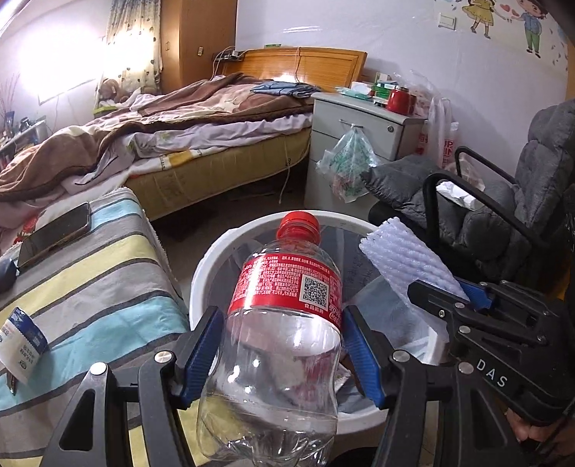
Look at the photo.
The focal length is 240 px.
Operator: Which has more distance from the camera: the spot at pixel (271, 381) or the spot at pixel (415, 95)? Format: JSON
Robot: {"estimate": "spot at pixel (415, 95)"}
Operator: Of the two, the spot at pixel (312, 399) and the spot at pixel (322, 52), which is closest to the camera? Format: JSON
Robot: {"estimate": "spot at pixel (312, 399)"}
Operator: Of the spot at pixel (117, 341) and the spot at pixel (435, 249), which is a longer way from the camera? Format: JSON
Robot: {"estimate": "spot at pixel (435, 249)"}
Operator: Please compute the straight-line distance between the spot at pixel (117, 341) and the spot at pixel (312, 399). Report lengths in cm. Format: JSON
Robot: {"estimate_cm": 16.6}
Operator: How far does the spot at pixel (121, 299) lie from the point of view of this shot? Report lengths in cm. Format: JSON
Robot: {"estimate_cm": 17.4}
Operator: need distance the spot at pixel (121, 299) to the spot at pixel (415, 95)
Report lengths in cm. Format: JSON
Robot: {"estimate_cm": 110.0}
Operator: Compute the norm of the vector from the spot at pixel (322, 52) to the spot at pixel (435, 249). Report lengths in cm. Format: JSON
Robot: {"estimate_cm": 127.1}
